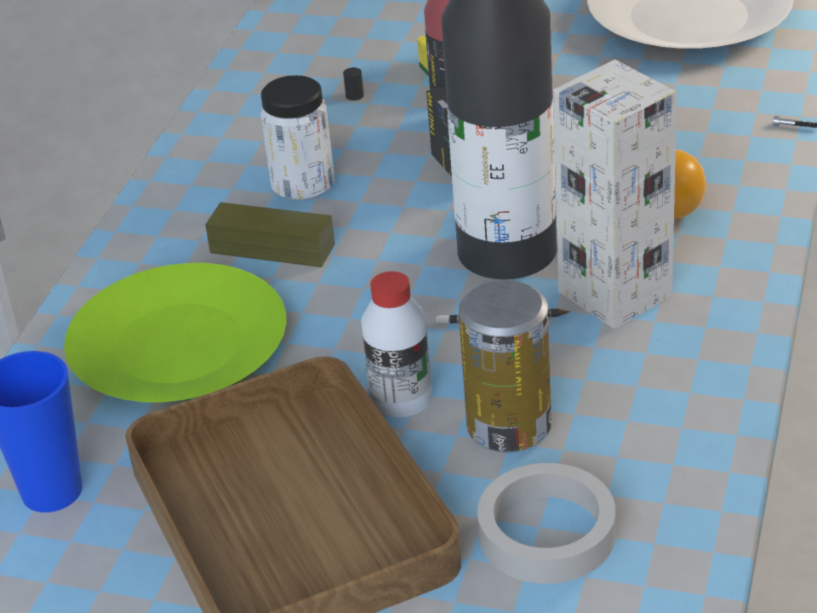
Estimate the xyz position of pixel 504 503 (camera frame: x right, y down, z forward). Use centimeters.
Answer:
(7.0, 14.5, 131.1)

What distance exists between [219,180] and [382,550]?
53.0cm

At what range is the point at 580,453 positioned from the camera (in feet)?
4.47

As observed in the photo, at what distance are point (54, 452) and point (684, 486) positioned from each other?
1.533 ft

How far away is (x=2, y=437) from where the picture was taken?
4.275ft

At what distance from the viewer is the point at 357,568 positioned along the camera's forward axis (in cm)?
127.9

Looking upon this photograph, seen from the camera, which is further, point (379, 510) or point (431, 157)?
point (431, 157)

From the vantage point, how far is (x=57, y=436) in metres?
1.31

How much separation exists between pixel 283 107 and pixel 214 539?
1.481 ft

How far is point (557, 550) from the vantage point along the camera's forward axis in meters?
1.25

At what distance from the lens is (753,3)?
6.167 ft

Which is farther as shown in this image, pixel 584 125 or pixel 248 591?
pixel 584 125

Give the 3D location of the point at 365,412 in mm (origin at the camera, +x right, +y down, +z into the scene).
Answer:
(-33, 83, 1389)

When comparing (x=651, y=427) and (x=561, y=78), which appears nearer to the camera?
(x=651, y=427)

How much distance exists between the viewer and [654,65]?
1809mm

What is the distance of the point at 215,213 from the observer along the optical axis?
62.96 inches

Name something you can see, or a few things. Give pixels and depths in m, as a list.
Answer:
- bolt (792, 123): 1.695 m
- bottle (396, 347): 1.367 m

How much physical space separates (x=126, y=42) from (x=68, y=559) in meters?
2.47
